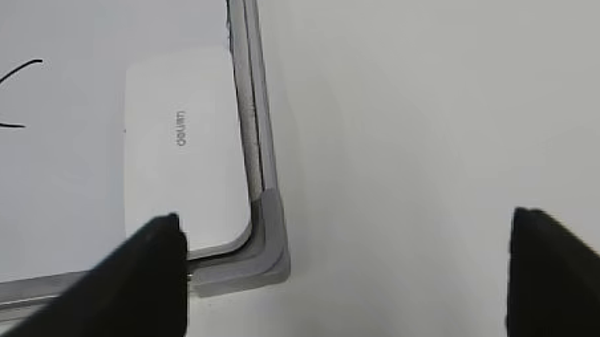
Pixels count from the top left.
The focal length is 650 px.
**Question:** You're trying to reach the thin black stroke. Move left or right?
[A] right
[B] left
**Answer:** [B]

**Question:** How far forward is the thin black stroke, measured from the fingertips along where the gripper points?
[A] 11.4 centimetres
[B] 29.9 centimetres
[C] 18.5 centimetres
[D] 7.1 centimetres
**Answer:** [B]

